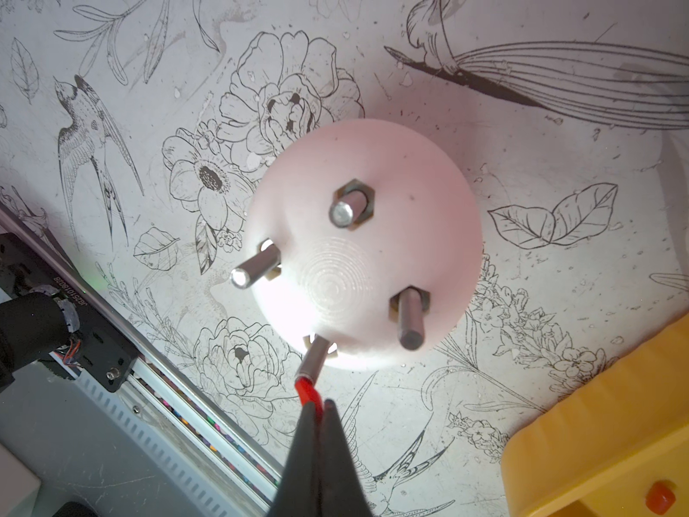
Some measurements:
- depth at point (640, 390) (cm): 17.8
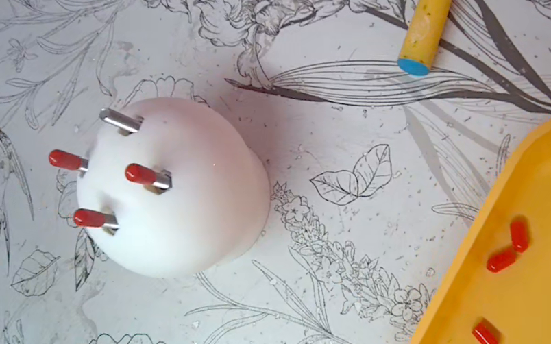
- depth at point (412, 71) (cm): 33.6
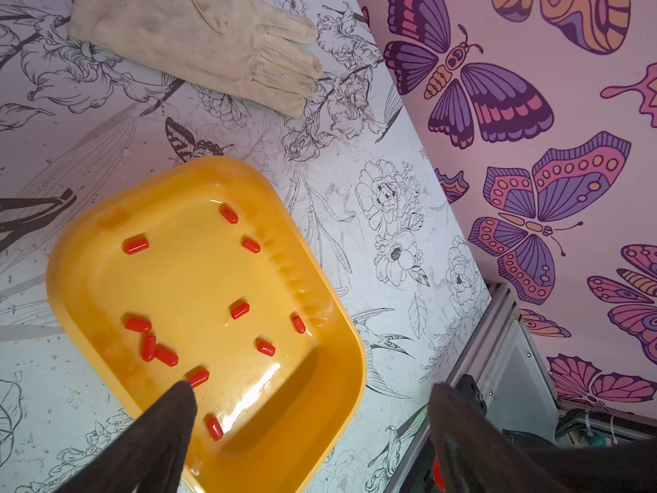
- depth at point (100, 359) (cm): 15.8
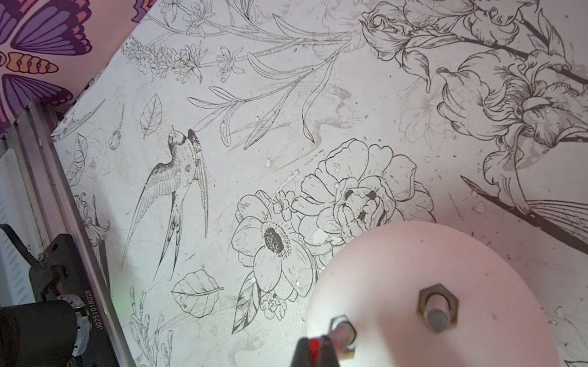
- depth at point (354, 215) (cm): 24.5
